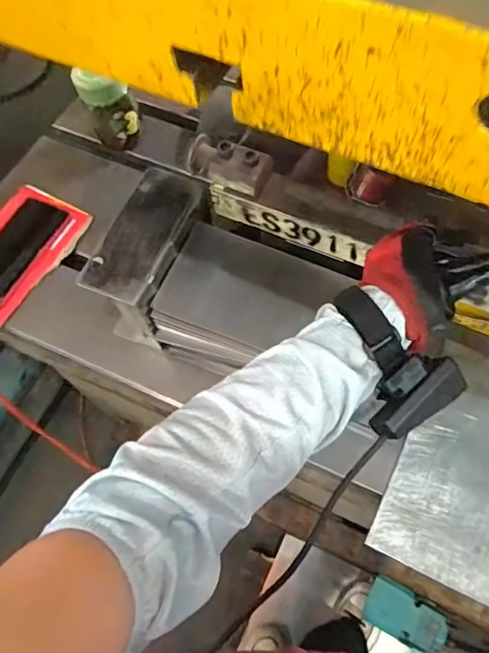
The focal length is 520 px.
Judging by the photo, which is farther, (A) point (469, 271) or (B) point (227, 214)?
(B) point (227, 214)

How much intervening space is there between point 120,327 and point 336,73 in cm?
50.7

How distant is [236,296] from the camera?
61.1cm

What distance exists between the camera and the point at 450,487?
557 millimetres

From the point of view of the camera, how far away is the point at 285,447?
338 mm

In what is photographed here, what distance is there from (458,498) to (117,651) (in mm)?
412

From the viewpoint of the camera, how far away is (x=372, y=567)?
1.165 meters

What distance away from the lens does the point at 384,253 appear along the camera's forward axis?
0.398m

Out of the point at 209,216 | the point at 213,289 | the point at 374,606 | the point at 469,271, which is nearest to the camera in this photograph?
the point at 469,271

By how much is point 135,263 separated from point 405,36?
1.373 ft

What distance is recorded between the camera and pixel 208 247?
589 millimetres

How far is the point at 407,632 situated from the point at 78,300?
101.1cm

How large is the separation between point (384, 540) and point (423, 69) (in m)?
0.482

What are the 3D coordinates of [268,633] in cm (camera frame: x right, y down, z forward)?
(6.6, 70.8, 124.8)

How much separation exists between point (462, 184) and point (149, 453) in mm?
231

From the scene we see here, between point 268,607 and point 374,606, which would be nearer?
point 374,606

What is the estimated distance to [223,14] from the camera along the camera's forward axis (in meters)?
0.240

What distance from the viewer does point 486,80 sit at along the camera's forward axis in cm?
19.9

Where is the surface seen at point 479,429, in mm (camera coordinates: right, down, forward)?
(277, 119, 585)

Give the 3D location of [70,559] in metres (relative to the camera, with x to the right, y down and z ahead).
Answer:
(-0.080, 0.110, 0.267)

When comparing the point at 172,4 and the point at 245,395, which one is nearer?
the point at 172,4

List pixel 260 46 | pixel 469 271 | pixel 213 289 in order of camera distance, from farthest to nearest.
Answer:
pixel 213 289
pixel 469 271
pixel 260 46

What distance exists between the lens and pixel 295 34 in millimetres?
227
